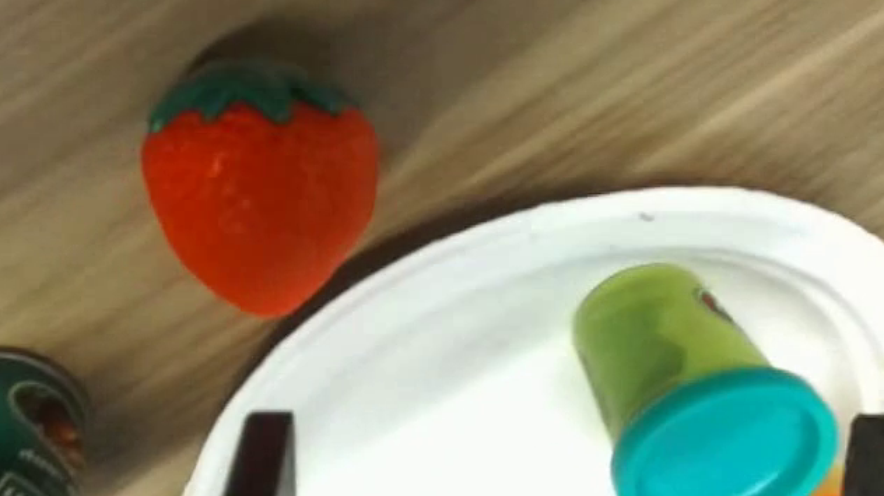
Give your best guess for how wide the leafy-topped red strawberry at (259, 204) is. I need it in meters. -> 0.046 m.
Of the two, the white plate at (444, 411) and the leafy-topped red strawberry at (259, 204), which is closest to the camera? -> The leafy-topped red strawberry.
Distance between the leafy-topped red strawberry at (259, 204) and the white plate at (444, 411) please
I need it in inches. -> 4.3 in.
